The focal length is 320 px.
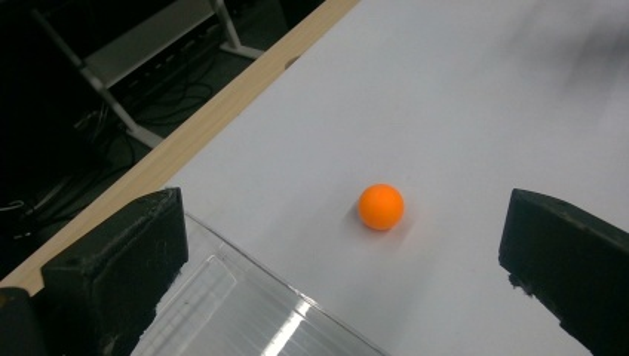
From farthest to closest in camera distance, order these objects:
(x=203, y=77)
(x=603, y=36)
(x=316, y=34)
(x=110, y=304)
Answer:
(x=203, y=77) > (x=316, y=34) > (x=603, y=36) > (x=110, y=304)

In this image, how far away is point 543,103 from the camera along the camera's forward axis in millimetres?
353

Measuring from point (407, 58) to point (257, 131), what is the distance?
0.23 m

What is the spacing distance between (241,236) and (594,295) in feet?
0.98

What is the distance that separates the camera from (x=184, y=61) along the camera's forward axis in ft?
6.79

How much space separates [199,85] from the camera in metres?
1.88

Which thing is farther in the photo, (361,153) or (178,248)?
(361,153)

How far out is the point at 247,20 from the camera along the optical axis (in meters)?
2.22

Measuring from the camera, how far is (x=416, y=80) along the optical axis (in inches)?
16.47

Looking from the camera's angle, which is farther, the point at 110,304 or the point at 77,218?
the point at 77,218

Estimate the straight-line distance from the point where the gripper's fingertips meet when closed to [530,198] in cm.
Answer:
5.6

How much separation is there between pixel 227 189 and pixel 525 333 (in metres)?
0.31

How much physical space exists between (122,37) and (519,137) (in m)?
1.80

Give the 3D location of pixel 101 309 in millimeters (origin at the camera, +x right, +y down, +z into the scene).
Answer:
(-37, 23, 55)

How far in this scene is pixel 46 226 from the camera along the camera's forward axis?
1.42m

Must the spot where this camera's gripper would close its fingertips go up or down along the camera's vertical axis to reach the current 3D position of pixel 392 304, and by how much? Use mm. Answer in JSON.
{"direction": "down", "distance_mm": 95}

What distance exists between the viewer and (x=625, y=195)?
0.27 meters

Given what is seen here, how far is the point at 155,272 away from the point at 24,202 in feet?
5.78

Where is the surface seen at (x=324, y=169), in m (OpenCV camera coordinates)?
(0.011, -0.009, 0.361)

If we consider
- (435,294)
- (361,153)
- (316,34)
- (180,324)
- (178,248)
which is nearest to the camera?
(178,248)

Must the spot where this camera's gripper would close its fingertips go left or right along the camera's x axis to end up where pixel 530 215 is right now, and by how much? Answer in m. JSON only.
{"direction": "right", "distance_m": 0.042}

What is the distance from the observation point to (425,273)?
27.0 centimetres

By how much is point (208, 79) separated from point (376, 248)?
1854 millimetres

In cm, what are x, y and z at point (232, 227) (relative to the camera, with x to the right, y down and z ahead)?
(-8.7, 5.2, 34.0)

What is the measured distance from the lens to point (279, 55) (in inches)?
22.06

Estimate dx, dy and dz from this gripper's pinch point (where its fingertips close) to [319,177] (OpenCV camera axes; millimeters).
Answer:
(-4, -9, 242)

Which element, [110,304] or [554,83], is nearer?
[110,304]
